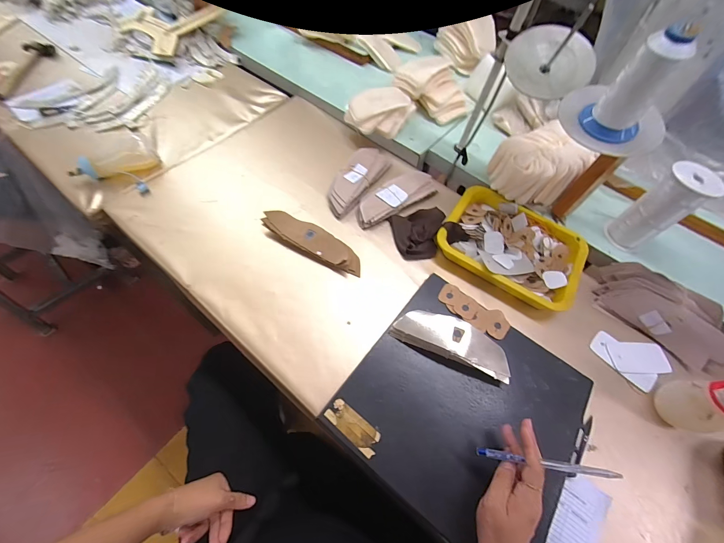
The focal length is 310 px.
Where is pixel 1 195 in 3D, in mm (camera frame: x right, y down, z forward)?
(-894, -189, 767)

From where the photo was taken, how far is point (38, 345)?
3.915 feet

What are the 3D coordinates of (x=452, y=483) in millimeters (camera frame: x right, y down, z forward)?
(116, 273, 399)

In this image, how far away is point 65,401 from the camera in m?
1.16

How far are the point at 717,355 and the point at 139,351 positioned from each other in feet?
5.51

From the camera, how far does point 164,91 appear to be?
772 mm

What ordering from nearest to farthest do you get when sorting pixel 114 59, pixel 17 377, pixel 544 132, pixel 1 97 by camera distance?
1. pixel 544 132
2. pixel 1 97
3. pixel 114 59
4. pixel 17 377

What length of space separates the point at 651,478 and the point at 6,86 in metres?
1.49

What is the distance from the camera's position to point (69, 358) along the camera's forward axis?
47.17 inches

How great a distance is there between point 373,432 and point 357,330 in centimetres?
15.3

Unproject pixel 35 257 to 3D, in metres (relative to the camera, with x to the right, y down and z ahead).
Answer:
(-1.326, -0.056, 1.256)

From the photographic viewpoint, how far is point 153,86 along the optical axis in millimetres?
778

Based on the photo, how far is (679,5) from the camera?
1.780ft

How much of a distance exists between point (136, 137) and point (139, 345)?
0.98 meters

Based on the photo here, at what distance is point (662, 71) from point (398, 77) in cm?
53.2

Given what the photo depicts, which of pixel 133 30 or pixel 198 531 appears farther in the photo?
pixel 133 30

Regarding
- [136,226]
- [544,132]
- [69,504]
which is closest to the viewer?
[136,226]

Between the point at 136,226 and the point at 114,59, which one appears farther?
the point at 114,59

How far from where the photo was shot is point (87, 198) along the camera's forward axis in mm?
595

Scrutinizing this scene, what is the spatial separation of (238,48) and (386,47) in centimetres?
41.9

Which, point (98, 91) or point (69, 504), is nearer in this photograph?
point (98, 91)

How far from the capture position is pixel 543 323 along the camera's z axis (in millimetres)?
547

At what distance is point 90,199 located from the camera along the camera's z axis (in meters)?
0.59
